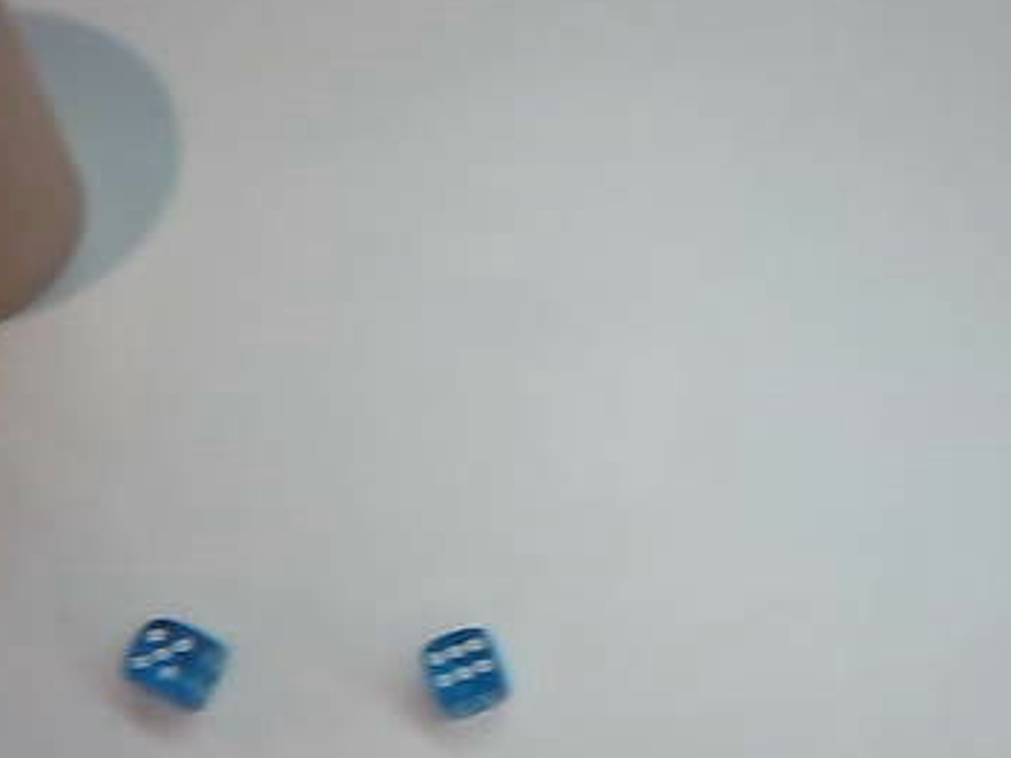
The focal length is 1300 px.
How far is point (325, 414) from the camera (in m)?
0.247
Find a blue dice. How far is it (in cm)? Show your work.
Pixel: (176, 661)
Edge pixels: (132, 640), (217, 682)
Size in pixels = sqrt((217 - 132)**2 + (682 - 640)**2) = 95 px
Physical size ~ 1.5 cm
Distance = focal length * physical size / size in pixels = 1300 * 1.5 / 95 = 20.5 cm
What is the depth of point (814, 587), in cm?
23.5
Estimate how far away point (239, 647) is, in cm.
22.7
